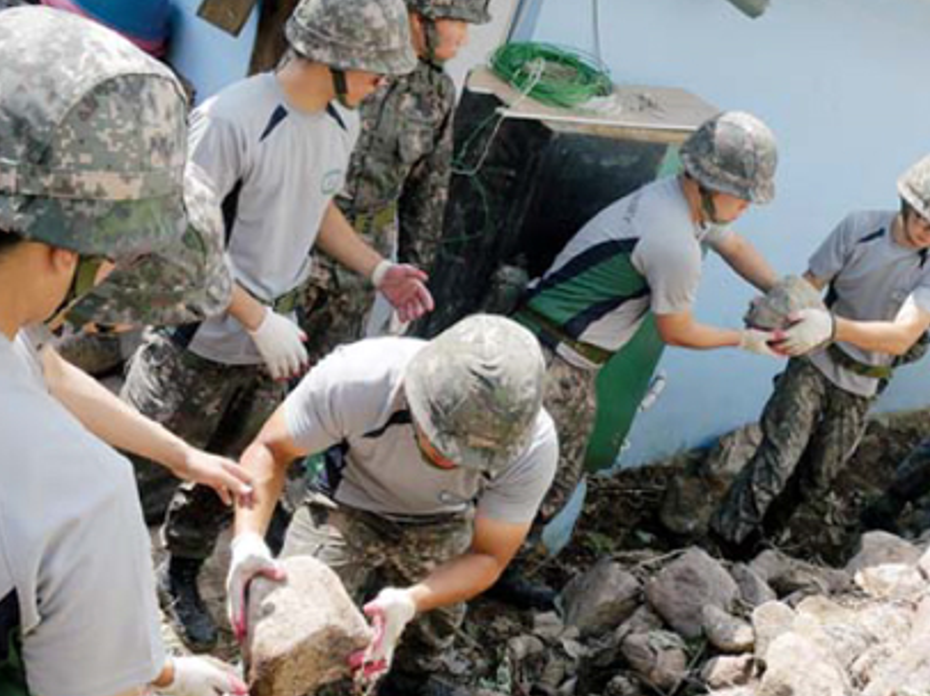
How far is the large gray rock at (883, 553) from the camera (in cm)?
492.2
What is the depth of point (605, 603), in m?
4.387
